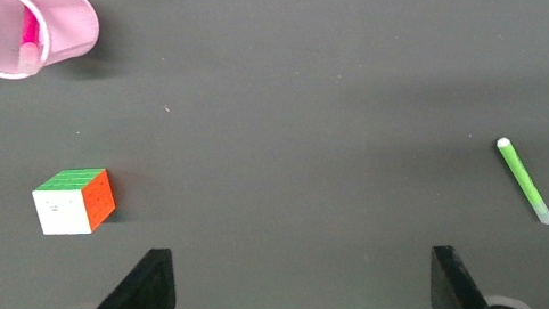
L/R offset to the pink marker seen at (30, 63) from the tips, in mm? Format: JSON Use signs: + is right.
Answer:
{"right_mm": -301}
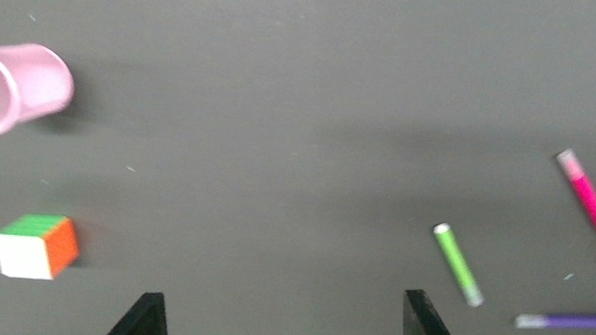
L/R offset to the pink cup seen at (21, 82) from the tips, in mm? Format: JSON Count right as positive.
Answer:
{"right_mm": -294}
